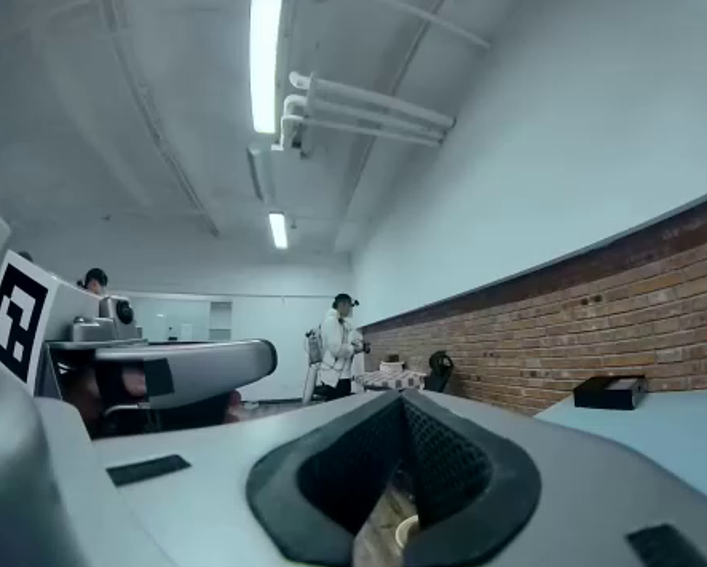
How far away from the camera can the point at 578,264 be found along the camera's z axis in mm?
837

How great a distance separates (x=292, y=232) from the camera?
4.37 metres

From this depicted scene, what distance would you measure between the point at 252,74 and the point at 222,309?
4388mm

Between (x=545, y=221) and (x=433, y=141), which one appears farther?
(x=433, y=141)

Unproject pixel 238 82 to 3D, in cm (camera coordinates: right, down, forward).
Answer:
(-116.0, -182.8, 179.7)

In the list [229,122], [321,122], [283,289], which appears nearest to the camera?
[321,122]

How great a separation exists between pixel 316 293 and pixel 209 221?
2.50 meters

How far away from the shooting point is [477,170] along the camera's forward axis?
4.495ft

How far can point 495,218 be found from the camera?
124.5 cm

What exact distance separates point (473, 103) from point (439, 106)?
534 mm

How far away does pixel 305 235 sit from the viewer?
14.888 ft

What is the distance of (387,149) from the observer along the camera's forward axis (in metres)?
2.39

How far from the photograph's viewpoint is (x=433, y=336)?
2.22 m

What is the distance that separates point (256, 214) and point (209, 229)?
1.27 meters

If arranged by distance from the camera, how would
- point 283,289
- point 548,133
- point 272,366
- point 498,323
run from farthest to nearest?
point 283,289 → point 498,323 → point 548,133 → point 272,366

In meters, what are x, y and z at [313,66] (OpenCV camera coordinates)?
(-0.420, -1.807, 1.624)

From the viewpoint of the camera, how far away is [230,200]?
12.125 ft

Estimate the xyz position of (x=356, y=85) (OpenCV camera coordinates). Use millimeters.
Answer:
(-44, -1772, 1800)

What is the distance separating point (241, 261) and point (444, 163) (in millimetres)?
4401

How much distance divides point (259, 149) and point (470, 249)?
2009 millimetres

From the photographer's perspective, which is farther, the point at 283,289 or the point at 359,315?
the point at 283,289

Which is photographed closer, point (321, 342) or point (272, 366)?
point (272, 366)

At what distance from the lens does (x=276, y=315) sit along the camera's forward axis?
4.79 meters
